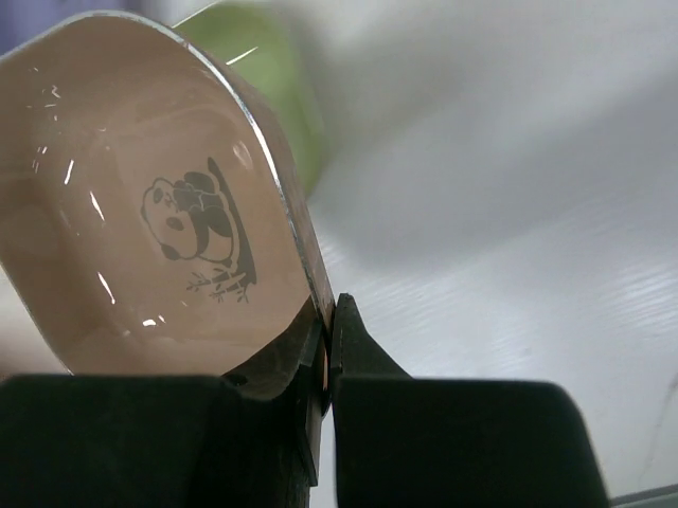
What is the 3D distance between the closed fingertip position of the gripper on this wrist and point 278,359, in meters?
0.063

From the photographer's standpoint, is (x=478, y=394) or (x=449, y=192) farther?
(x=449, y=192)

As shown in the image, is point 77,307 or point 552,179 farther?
point 552,179

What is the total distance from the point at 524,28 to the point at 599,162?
0.293ft

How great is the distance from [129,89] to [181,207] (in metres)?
0.047

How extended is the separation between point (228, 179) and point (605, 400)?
0.272 meters

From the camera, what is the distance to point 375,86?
0.270 meters

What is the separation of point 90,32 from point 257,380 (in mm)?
128

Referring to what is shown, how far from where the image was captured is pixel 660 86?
0.737ft

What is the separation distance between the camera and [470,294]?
0.281m

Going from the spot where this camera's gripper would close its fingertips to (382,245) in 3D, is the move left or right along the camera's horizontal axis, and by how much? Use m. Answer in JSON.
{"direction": "right", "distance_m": 0.030}

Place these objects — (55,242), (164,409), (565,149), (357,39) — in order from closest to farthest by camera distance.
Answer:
(164,409) → (55,242) → (565,149) → (357,39)

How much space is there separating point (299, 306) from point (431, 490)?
14.1cm

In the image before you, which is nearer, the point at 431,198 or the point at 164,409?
the point at 164,409

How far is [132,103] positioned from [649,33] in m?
0.260

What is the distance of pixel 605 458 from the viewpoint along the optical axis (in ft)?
0.910

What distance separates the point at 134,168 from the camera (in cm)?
16.9

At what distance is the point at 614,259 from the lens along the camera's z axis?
250 millimetres

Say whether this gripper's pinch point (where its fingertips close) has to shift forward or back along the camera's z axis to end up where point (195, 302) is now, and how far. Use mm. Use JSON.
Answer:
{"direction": "forward", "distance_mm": 33}

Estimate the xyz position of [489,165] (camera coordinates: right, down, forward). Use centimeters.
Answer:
(8.9, -5.3, 26.0)

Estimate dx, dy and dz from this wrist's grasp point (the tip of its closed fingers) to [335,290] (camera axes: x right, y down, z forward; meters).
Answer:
(-0.004, 0.010, 0.162)

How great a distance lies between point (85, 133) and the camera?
0.167m

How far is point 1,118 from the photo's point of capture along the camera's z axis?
0.153 meters

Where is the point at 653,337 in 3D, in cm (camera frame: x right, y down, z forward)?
(18.7, 5.3, 25.2)

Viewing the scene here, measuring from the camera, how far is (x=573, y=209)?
0.251m

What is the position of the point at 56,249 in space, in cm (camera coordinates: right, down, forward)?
(-12.7, -0.1, 17.8)

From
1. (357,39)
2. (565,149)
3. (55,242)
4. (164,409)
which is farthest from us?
(357,39)
